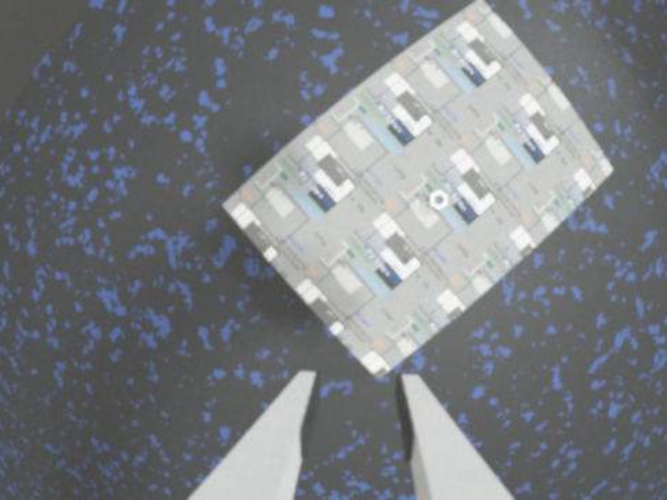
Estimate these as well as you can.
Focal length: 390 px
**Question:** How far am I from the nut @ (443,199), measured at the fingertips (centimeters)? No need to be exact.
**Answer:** Around 13 centimeters, I'd say.

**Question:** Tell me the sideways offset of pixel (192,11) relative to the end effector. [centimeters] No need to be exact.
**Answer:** Probably 12 centimeters left.

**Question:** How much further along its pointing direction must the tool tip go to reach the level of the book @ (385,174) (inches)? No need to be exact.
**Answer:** 4 inches from the fingertips.

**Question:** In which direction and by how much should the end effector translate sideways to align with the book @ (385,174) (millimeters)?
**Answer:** Probably 15 millimeters right.

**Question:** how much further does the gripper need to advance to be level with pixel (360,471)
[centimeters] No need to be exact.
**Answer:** 12 centimeters from the fingertips.

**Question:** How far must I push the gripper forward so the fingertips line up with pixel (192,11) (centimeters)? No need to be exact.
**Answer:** About 11 centimeters along the axis.

